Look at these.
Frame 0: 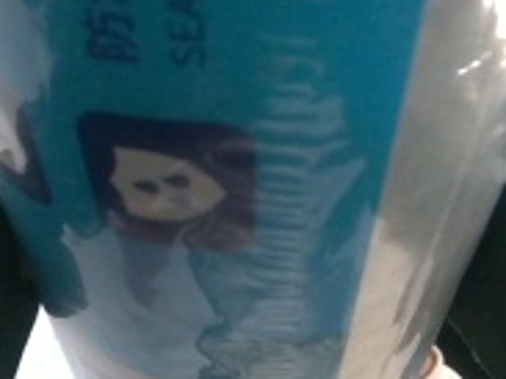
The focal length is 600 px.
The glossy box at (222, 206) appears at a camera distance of 6.2 cm.
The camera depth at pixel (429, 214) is 7.0 cm.
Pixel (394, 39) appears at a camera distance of 5.2 cm.
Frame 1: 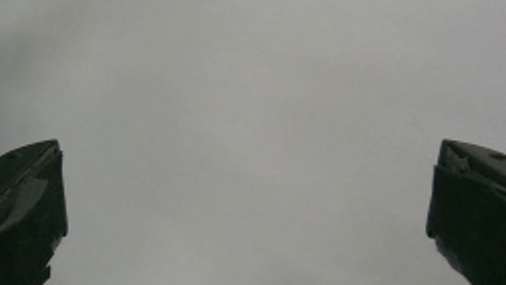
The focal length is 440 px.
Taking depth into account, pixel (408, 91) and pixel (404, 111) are 1.1 cm apart.
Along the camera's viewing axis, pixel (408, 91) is 20.6 cm out.
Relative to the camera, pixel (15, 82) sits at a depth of 27.7 cm.
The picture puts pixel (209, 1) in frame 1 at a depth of 27.5 cm.
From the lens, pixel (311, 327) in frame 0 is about 7.4 cm away.
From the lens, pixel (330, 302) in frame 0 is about 7.2 cm away.
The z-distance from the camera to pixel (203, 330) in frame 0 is 7.4 cm.
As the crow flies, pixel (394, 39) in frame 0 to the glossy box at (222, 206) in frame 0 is 2.3 cm.
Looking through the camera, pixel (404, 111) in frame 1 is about 20.1 cm away.
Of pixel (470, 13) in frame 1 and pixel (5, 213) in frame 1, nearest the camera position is pixel (5, 213) in frame 1.
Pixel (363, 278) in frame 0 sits 7.1 cm from the camera.
